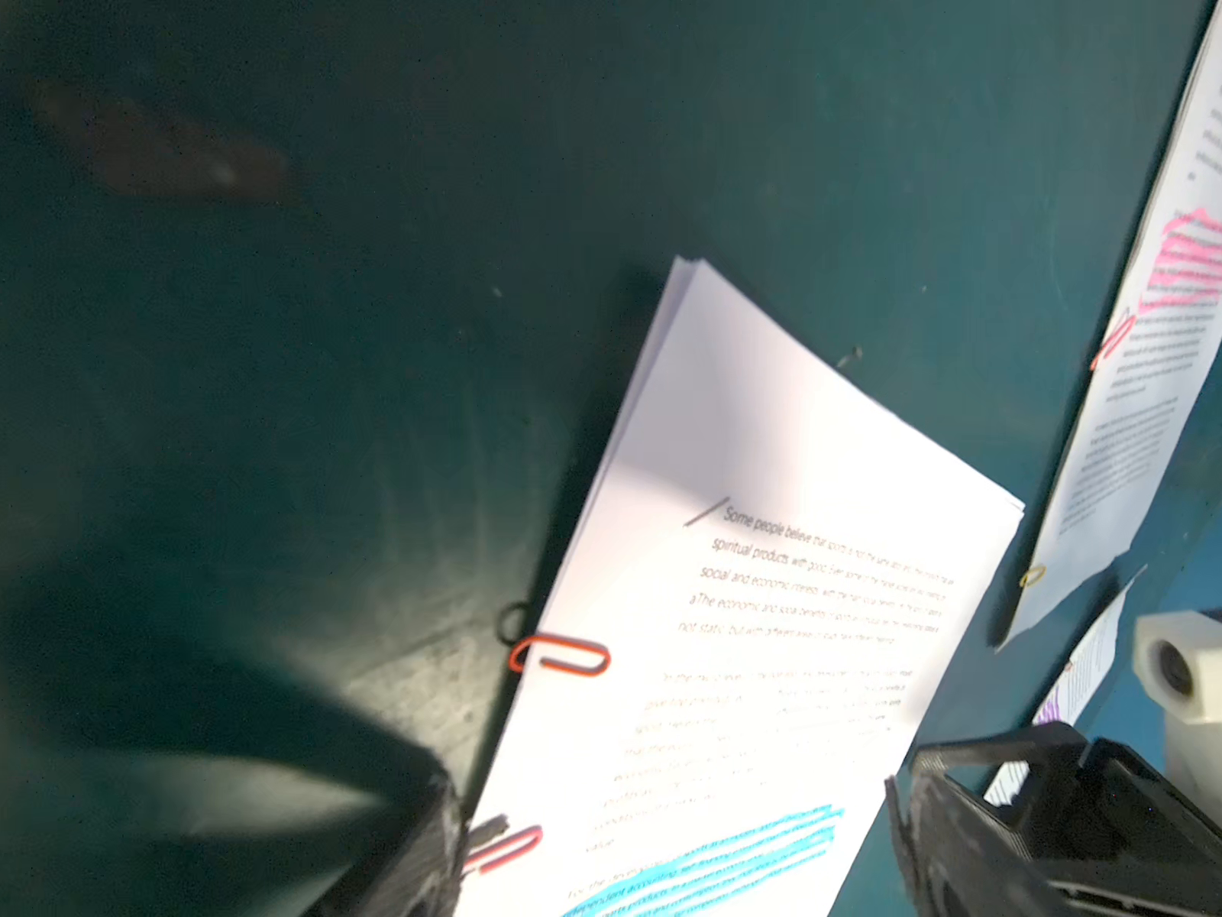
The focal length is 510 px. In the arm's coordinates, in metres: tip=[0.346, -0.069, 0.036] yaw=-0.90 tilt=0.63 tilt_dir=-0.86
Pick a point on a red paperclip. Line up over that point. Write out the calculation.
Red paperclip: at (537, 638)
Going straight down, the gripper lands at: (620, 707)
Offset right in the image ~ -0.016 m
Offset up in the image ~ 0.025 m
Image right, in the arm's axes = (cos(yaw), sin(yaw)) = (cos(-0.90), sin(-0.90)) = (0.622, -0.783)
Image up, in the arm's axes = (-sin(yaw), cos(yaw)) = (0.783, 0.622)
Move = offset right * image right + offset up * image up = -0.016 * (0.622, -0.783) + 0.025 * (0.783, 0.622) = (0.010, 0.028) m
Target = tip + move = (0.346, -0.069) + (0.010, 0.028) = (0.356, -0.041) m
Length of the move = sqrt(0.010**2 + 0.028**2) = 0.030 m
Lined up to begin with (within 0.02 m)? 0.030 >= 0.02, so no
